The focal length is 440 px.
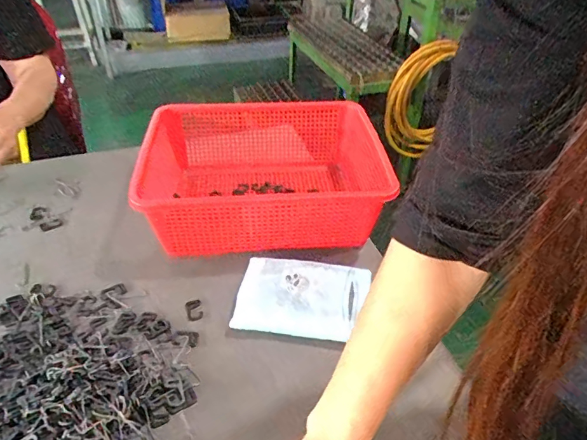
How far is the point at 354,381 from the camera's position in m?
0.35

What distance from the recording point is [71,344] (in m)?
0.50

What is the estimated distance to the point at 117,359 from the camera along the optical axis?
48.0 centimetres

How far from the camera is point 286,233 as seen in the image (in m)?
0.61

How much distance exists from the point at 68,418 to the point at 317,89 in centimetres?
244.4

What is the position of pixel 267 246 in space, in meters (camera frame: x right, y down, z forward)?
(-0.036, 0.037, 0.621)

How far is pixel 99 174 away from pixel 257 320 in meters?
0.44

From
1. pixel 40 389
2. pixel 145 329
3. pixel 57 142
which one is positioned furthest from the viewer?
pixel 57 142

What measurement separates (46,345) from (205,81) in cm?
243.3

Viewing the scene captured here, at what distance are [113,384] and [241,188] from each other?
385 millimetres

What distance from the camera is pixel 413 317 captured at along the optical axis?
0.33 m

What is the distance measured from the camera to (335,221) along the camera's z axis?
1.967ft

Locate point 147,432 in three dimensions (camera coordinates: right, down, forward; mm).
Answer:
(-143, 207, 430)

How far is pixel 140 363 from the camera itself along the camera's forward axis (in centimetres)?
47.1

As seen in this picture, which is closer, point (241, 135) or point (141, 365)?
point (141, 365)

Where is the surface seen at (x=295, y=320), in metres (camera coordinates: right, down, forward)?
(0.003, 0.117, 0.517)

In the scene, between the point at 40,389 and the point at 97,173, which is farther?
the point at 97,173

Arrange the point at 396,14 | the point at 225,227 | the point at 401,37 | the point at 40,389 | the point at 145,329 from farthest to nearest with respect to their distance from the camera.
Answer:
the point at 396,14 → the point at 401,37 → the point at 225,227 → the point at 145,329 → the point at 40,389

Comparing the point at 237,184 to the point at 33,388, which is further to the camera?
the point at 237,184

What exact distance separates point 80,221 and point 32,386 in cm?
29.2

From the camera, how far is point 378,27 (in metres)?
2.52

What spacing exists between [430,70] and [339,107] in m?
0.91

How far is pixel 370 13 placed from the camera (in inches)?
97.23
